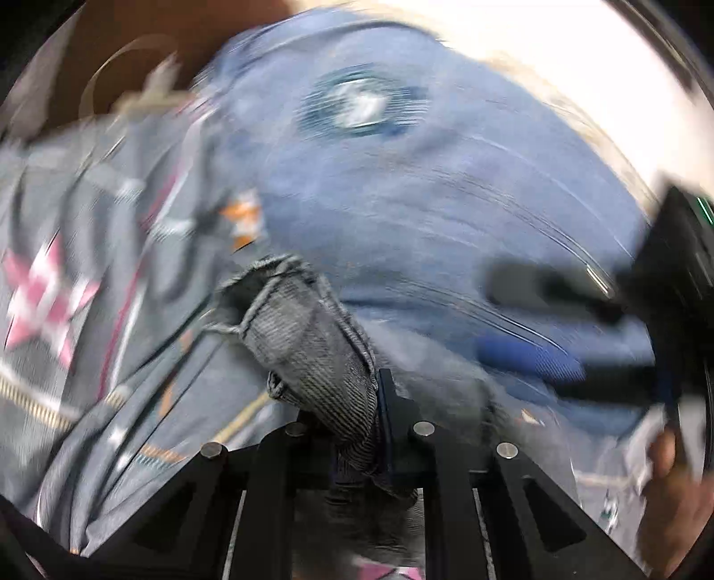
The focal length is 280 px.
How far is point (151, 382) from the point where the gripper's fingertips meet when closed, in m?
0.178

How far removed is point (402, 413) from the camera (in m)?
0.084

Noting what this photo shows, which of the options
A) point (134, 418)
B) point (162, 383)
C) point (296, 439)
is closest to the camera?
point (296, 439)

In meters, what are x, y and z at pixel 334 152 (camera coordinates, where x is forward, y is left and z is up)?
(0.322, 0.028, 0.204)

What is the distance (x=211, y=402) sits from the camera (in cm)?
19.5

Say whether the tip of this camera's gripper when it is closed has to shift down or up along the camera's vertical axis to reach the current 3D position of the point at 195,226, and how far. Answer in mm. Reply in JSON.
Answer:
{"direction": "up", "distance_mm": 123}

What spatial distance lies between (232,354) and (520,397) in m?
0.462

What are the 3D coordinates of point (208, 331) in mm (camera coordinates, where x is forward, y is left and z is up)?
(250, 150, -25)

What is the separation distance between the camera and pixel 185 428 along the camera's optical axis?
0.167 metres

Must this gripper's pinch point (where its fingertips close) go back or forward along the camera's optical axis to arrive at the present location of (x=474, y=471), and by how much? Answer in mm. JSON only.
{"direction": "back", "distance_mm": 70}

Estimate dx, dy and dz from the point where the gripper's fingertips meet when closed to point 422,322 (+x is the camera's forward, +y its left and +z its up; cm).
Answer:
(24.8, -9.4, 1.2)

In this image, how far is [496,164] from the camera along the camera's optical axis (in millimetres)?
308

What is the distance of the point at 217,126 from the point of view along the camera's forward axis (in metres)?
0.314

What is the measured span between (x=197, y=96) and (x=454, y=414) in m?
0.620

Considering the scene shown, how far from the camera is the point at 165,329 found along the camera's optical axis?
0.212 meters

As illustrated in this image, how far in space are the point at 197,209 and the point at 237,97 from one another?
0.711ft

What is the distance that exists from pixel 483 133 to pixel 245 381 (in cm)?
42.4

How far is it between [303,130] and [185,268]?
23.8cm

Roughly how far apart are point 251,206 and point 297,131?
0.406 feet

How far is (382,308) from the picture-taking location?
1.248 ft

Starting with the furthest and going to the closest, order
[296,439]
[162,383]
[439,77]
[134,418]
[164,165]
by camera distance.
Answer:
1. [439,77]
2. [164,165]
3. [162,383]
4. [134,418]
5. [296,439]

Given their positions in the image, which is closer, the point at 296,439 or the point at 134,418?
the point at 296,439

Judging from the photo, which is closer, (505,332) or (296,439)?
(296,439)

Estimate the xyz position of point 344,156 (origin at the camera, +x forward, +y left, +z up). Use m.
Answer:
(0.323, 0.015, 0.197)

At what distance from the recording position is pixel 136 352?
0.177 meters

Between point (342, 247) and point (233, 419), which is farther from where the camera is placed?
point (342, 247)

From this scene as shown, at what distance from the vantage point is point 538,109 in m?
0.282
